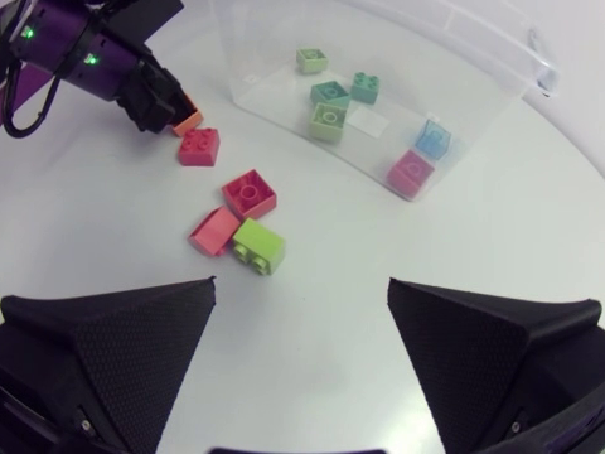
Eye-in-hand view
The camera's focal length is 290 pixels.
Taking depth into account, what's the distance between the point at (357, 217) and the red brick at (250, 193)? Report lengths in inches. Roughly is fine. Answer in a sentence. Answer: A straight line from the point at (357, 217) to the red brick at (250, 193) would be 4 in long.
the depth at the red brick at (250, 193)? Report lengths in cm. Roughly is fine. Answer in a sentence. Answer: The distance from the camera to the red brick at (250, 193) is 22 cm.
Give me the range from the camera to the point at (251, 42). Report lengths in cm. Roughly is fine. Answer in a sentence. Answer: Relative to the camera, the point at (251, 42) sits at a depth of 20 cm.
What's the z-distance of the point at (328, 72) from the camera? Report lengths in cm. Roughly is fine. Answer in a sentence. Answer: The point at (328, 72) has a depth from the camera of 19 cm.
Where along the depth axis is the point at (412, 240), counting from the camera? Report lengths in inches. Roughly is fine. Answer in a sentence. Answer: The camera sees the point at (412, 240) at a depth of 9 in.
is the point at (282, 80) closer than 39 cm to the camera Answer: Yes.
